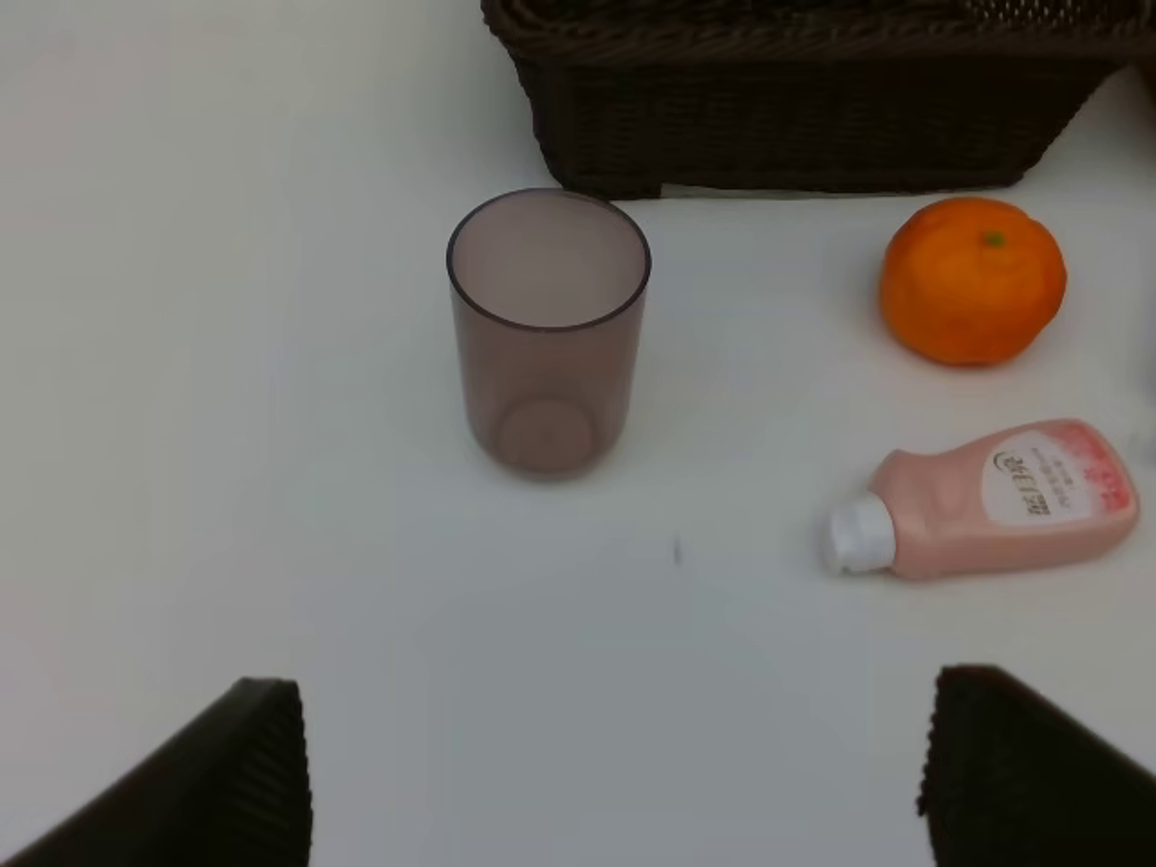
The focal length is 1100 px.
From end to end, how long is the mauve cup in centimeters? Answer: 10.9
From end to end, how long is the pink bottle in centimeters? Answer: 11.5
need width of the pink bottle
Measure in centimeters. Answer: 4.8
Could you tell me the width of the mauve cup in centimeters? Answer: 6.3
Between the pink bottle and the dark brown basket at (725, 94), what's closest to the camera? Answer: pink bottle
